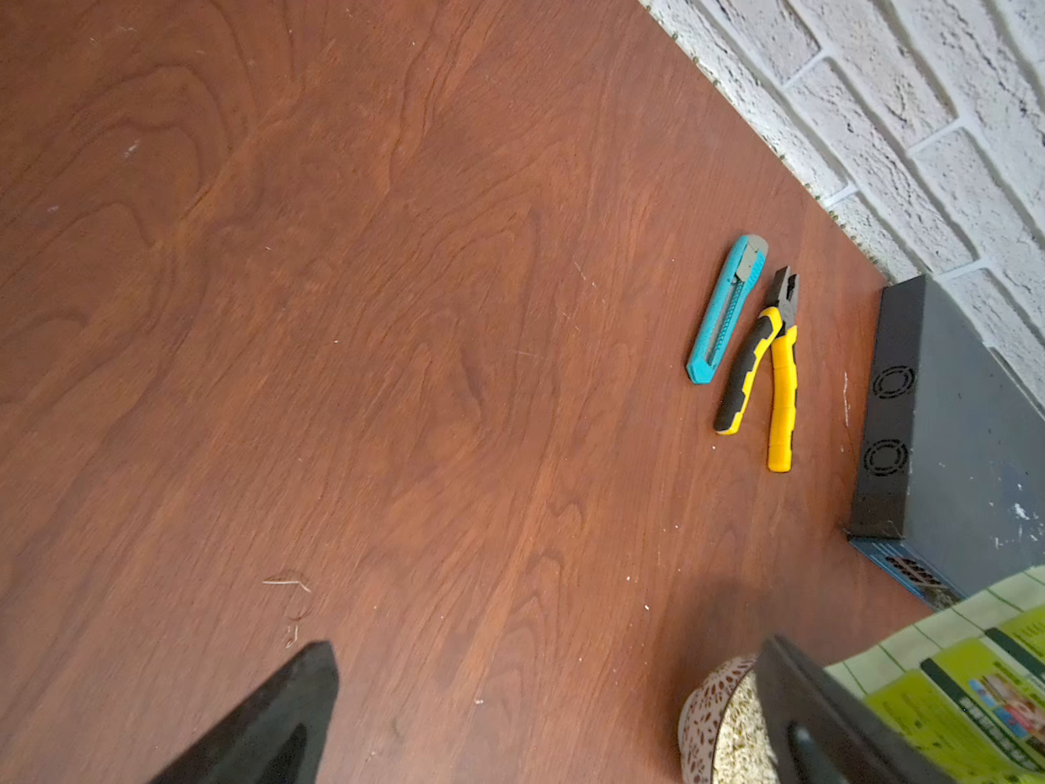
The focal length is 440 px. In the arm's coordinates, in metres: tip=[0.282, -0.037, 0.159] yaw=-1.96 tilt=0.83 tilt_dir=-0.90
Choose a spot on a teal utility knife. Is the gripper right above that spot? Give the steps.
Teal utility knife: pixel (740, 273)
Where the gripper would land: (411, 573)
Gap right in the picture ≈ 0.251 m
Gap up in the picture ≈ 0.212 m
Picture right, in the arm's axes = (cos(yaw), sin(yaw)) = (cos(-1.96), sin(-1.96)) = (-0.379, -0.925)
Picture up, in the arm's axes = (-sin(yaw), cos(yaw)) = (0.925, -0.379)
Move = gap right × picture right + gap up × picture up = 0.251 × (-0.379, -0.925) + 0.212 × (0.925, -0.379) = (0.101, -0.313) m
Target = tip + move = (0.282, -0.037) + (0.101, -0.313) = (0.383, -0.350) m
Length of the move = √(0.101² + (-0.313)²) = 0.329 m
Lined up (within 0.02 m)? 0.329 ≥ 0.02, so no
